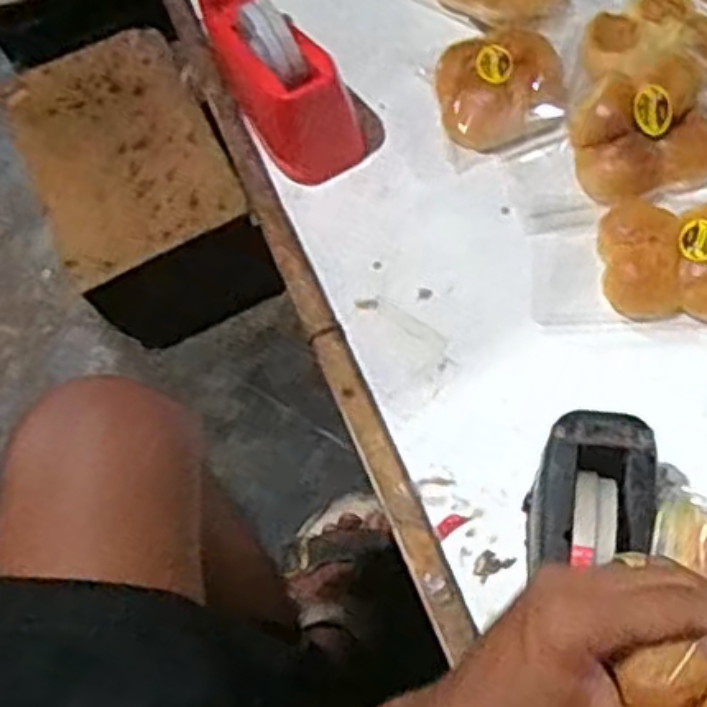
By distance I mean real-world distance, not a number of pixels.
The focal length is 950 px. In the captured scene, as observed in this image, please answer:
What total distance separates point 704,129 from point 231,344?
1.783 feet

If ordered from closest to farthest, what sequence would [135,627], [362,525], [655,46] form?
[135,627]
[655,46]
[362,525]

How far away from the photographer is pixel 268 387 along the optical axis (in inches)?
40.36

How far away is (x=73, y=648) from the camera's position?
46.5 cm

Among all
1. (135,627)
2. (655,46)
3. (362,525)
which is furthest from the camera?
(362,525)

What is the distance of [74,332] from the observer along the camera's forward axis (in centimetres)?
109.1

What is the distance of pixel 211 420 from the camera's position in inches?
40.18

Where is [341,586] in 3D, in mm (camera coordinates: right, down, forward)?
(-5, 211, 886)

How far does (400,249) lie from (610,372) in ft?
0.667

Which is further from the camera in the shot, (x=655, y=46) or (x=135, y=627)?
(x=655, y=46)

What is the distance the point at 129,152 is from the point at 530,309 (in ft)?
1.544

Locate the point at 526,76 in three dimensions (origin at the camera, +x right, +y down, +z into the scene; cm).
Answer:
(15.0, -23.7, 79.0)

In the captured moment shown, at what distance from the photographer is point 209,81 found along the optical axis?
2.970 ft

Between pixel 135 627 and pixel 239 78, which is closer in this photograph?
pixel 135 627

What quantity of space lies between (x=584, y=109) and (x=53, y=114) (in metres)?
0.579

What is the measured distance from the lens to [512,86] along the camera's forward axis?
786 millimetres

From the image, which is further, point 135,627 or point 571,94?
point 571,94

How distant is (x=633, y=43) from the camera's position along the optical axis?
30.66 inches

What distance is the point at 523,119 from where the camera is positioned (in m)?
0.790

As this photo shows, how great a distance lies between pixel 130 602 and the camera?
0.468 m

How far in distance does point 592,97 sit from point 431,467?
325mm

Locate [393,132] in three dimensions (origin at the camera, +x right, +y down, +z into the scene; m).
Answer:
(0.039, -0.194, 0.831)

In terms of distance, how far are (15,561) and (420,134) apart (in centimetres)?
49.6
